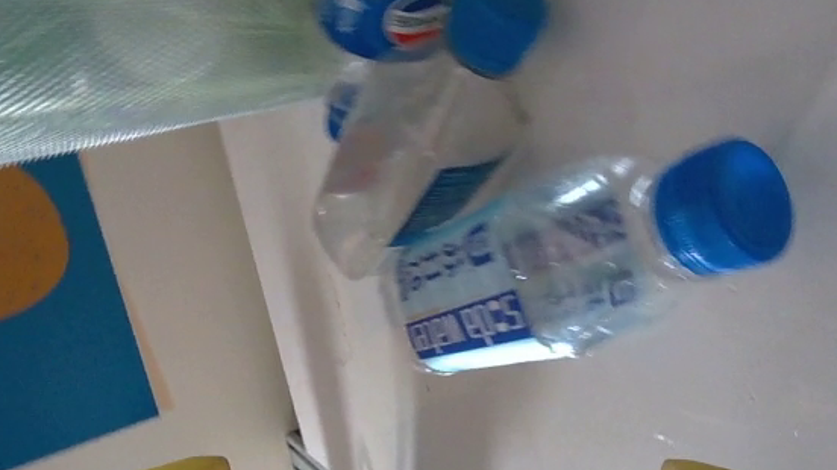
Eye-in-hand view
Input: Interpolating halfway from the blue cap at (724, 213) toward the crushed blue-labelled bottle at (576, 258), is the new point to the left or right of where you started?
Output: Left.
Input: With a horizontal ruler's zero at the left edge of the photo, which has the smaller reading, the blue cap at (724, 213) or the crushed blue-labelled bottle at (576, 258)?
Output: The crushed blue-labelled bottle.
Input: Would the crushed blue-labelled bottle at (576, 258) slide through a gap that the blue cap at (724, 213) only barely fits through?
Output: No.
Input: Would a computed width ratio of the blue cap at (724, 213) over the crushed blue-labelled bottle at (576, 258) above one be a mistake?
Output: Yes.
